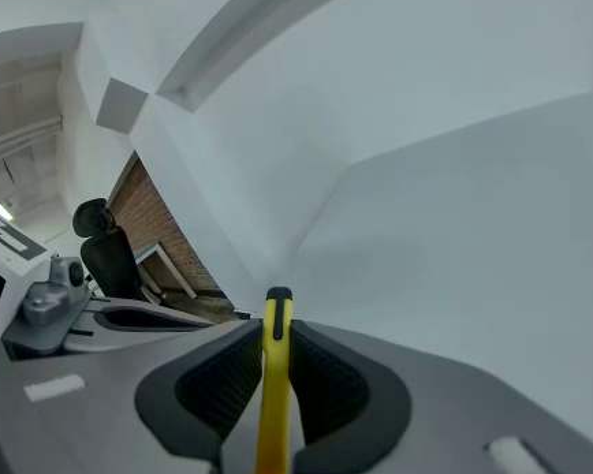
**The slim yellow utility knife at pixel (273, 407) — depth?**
9.0 cm

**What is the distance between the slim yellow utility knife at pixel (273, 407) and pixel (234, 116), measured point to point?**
98.0 cm

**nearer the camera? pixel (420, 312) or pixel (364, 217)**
Pixel (420, 312)

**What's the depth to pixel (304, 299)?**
24.2 cm

